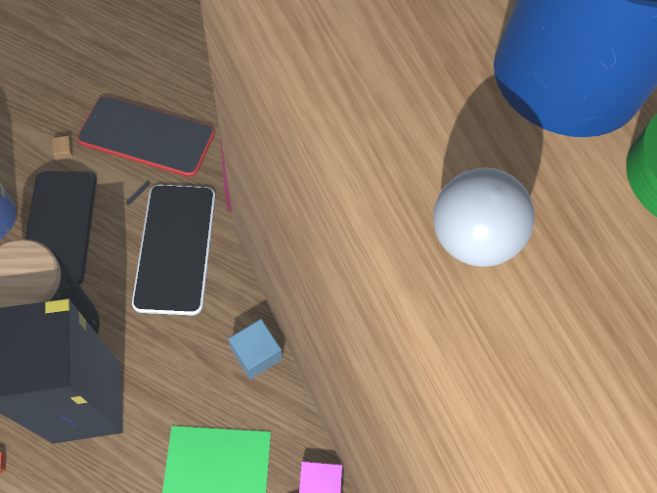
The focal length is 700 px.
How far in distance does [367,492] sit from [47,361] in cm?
29.3

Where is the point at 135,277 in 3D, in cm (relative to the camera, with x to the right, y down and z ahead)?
(-21.6, 3.4, 78.1)

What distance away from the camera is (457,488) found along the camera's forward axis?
34.3 centimetres

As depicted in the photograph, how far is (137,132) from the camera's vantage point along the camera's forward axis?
0.85 m

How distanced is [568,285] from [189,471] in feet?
1.62

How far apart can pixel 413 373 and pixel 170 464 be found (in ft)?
1.43

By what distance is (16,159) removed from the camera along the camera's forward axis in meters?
0.84

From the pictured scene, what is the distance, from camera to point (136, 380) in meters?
0.73

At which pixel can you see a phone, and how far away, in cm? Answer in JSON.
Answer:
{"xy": [64, 216], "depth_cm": 79.9}

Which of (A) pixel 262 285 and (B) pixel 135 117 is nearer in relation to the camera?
(A) pixel 262 285

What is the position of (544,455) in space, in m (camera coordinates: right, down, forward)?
(0.087, 0.085, 0.286)

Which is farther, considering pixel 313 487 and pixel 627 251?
pixel 313 487

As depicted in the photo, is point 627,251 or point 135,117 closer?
point 627,251

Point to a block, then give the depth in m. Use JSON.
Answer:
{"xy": [62, 148], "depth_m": 0.831}

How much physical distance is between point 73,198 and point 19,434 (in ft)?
0.88

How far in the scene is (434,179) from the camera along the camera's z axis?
0.34m

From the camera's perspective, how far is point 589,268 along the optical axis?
1.059 ft

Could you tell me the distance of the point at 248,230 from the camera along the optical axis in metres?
0.70

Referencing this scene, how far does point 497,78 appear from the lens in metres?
0.36
